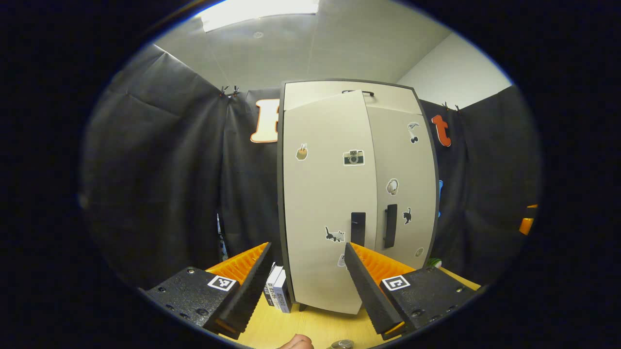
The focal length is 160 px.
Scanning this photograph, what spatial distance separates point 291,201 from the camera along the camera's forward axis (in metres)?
0.406

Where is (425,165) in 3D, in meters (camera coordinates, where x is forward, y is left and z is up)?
(0.396, -0.369, 0.044)

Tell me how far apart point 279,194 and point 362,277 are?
360 millimetres

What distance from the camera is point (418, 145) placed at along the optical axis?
0.406 meters

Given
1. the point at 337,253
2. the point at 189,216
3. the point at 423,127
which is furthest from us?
the point at 189,216

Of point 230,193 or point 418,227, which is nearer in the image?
point 418,227

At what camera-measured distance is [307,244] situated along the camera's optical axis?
0.388m

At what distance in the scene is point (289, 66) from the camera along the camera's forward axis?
5.366 feet

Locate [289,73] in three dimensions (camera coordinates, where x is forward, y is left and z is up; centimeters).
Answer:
(179.5, 29.9, 174.4)

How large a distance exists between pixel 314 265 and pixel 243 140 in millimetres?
753

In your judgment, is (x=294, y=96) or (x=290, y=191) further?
(x=294, y=96)

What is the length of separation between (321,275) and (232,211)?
0.571 meters

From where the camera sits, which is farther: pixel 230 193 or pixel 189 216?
pixel 230 193

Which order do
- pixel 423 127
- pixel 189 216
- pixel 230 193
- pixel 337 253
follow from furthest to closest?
pixel 230 193 → pixel 189 216 → pixel 423 127 → pixel 337 253

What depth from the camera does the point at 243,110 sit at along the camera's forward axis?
2.621 feet

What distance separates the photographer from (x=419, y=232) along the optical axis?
1.235 ft

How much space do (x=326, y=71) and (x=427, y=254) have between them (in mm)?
2491

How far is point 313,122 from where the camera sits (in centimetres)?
40.8

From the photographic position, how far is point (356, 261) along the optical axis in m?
0.109

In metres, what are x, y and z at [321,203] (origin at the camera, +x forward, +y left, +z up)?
(0.389, -0.029, -0.076)

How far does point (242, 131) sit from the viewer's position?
78.2 cm

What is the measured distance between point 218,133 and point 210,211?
47.3cm

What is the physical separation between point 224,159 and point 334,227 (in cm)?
68.9
